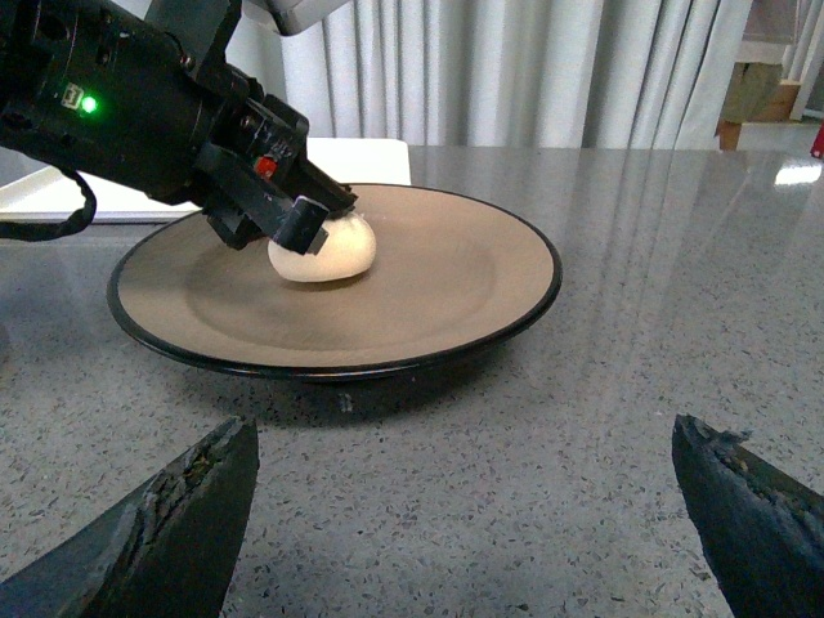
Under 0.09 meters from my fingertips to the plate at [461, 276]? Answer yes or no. No.
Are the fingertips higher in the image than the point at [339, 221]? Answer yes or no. No.
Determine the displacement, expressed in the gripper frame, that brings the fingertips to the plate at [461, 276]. Right 0.019 meters / down 0.058 meters / forward 0.189 meters.
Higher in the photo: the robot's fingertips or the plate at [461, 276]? The plate at [461, 276].
